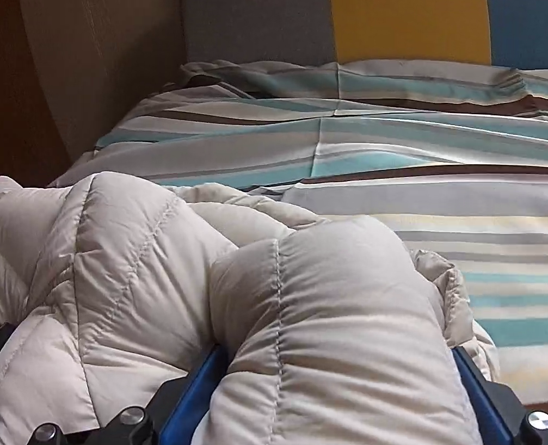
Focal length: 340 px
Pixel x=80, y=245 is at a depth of 0.13 m.
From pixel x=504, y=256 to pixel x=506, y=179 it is 0.09 m.
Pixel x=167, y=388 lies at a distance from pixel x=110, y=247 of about 0.06 m.
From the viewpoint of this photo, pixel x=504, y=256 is 0.18 m away.
